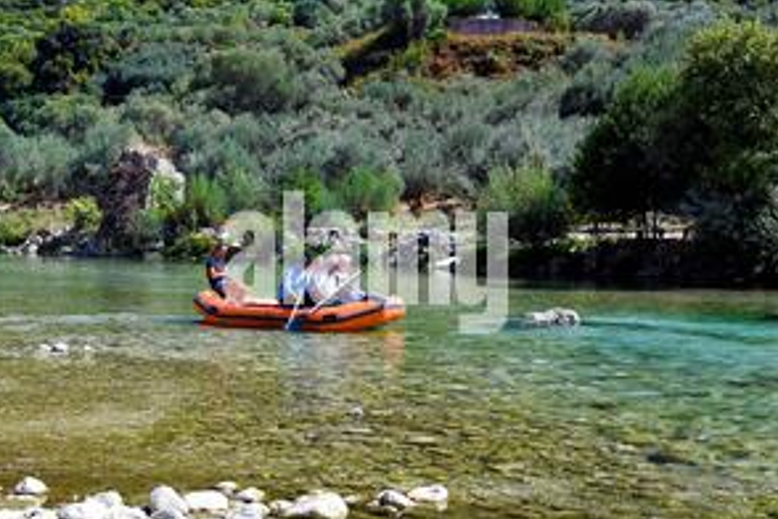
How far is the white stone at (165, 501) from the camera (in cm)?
1011.7
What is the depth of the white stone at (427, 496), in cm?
1078.9
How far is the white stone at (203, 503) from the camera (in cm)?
1031.2
